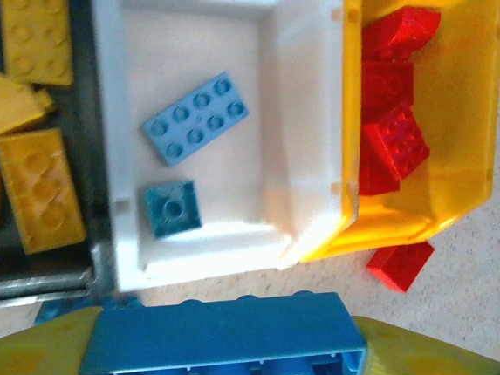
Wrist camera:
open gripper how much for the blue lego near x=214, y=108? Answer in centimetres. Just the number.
3.1
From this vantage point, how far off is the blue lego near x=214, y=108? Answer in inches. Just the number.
8.4
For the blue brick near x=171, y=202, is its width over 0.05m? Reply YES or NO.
NO.
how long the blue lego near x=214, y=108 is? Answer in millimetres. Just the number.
64
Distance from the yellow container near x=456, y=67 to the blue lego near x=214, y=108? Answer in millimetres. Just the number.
168
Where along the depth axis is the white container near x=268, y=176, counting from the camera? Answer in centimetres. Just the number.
24.5
